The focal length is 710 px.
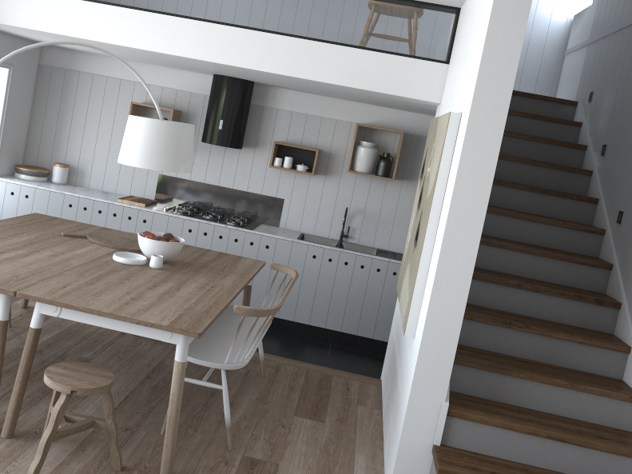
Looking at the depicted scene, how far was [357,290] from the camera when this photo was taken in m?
6.70

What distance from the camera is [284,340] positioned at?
6547mm

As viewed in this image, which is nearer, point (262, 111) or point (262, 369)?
point (262, 369)

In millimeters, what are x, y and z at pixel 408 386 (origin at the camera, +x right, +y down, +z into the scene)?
(474, 760, 3698)

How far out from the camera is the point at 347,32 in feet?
17.0

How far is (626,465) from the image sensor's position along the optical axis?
357 centimetres

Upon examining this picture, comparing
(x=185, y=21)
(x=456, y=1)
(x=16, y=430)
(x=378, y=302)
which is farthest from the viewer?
(x=378, y=302)

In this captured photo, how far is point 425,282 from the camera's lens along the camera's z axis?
12.5 ft

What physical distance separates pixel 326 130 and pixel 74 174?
271 cm

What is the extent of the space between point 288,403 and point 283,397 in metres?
0.09

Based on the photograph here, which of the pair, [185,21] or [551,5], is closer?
[185,21]

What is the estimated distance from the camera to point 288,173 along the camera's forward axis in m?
7.18

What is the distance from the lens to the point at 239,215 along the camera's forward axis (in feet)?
23.9

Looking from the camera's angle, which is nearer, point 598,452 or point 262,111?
point 598,452

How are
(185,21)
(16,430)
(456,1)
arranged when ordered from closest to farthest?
1. (16,430)
2. (456,1)
3. (185,21)

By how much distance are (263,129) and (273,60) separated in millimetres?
1995

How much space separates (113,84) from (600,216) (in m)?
4.87

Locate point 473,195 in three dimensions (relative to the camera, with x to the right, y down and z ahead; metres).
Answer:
(0.76, -0.20, 3.44)

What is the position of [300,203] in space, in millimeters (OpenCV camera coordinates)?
(-157, -344, 7205)

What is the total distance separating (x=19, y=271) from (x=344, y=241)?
3896mm

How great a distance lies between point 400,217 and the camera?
281 inches

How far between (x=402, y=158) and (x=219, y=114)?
73.6 inches

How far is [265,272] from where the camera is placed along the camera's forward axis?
6747 mm
